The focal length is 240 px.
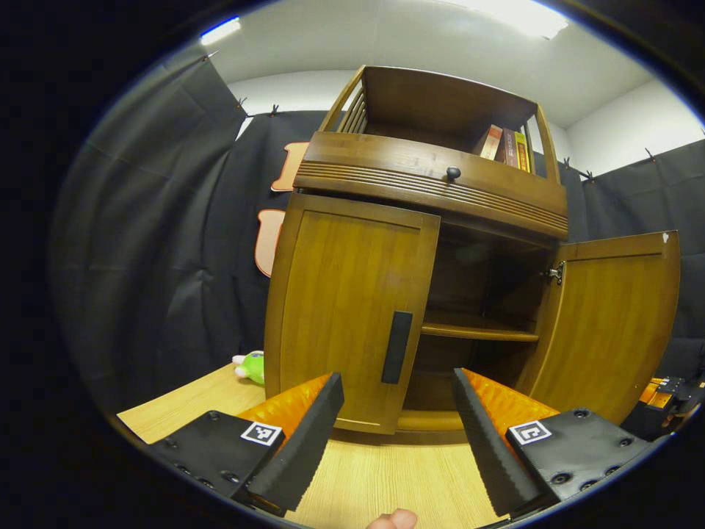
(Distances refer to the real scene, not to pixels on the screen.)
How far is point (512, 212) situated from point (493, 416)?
41.1cm

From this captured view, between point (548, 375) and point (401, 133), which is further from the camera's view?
point (401, 133)

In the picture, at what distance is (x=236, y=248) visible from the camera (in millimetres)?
1169

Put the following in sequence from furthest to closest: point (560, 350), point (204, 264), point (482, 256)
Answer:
point (204, 264) → point (482, 256) → point (560, 350)

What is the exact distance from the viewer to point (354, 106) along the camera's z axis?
1.768 feet

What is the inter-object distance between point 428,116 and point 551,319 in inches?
34.19

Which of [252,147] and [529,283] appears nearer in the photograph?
[529,283]

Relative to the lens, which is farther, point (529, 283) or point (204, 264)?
point (204, 264)

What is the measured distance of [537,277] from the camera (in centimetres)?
41.9

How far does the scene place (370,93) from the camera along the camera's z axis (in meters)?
0.617

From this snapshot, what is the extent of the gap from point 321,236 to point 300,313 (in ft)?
0.502

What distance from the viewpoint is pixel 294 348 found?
39.1 cm

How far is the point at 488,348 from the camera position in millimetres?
588

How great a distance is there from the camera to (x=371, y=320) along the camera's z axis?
0.383 m

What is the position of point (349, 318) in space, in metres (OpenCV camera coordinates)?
(-0.006, 0.103, 0.386)

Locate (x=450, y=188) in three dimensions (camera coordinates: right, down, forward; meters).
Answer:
(0.170, -0.157, 0.372)

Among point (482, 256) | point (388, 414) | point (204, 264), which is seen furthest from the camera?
point (204, 264)

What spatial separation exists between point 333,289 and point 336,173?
0.233 metres

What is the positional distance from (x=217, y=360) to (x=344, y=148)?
1288 mm

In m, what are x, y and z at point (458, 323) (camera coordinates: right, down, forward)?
(0.228, 0.148, 0.459)

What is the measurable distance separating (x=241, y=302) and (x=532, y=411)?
1300mm

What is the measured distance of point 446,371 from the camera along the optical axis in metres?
0.710

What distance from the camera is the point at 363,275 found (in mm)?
387
